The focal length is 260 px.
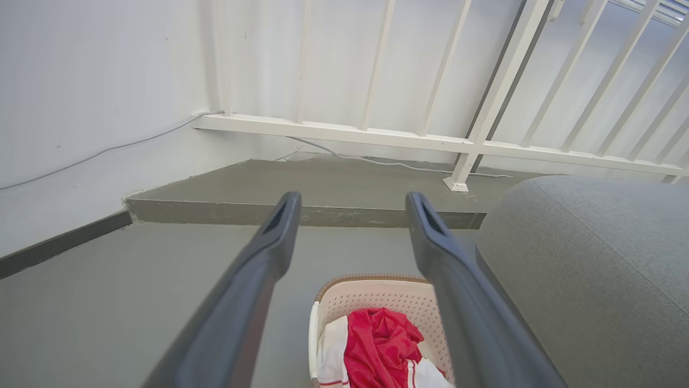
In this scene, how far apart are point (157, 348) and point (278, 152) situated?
670mm

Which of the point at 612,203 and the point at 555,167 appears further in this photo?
the point at 555,167

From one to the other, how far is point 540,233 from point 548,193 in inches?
3.40

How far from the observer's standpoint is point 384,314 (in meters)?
0.514

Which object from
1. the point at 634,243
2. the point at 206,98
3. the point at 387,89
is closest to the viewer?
the point at 634,243

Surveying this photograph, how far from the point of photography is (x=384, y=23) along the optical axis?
0.630 meters

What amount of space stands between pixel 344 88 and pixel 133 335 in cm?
88.7

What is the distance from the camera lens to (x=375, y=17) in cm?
83.2

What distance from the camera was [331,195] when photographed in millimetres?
806

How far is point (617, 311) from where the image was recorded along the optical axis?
358 millimetres

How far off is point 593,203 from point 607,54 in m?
0.724

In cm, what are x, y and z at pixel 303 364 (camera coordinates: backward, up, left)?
(-47.7, -33.0, 7.3)

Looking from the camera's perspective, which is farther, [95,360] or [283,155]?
[283,155]

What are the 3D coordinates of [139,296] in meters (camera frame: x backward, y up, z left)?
(-0.527, -0.230, 0.421)

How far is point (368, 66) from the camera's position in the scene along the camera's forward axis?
0.920 m

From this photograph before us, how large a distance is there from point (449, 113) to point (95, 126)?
3.590ft

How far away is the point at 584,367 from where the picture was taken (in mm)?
387

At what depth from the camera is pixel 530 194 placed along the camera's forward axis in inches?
21.52

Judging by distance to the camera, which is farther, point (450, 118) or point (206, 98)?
point (450, 118)

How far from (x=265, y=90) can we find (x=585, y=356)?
95.1cm

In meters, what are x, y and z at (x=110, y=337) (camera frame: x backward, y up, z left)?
(-0.456, -0.277, 0.425)

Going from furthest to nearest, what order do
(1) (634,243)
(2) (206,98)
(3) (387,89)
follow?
(3) (387,89) > (2) (206,98) > (1) (634,243)

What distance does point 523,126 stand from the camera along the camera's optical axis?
1.029 metres
